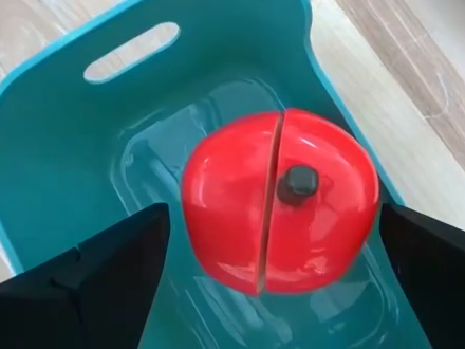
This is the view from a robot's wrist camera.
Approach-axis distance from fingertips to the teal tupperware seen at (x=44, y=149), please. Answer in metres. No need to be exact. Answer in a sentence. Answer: Looking down the gripper's axis, the fingertips are behind the teal tupperware seen at (x=44, y=149) by 0.01 m.
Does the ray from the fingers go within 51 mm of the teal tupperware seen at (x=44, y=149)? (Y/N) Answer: N
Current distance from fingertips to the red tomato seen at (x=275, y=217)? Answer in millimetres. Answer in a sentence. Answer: The red tomato seen at (x=275, y=217) lies roughly 22 mm from the fingertips.
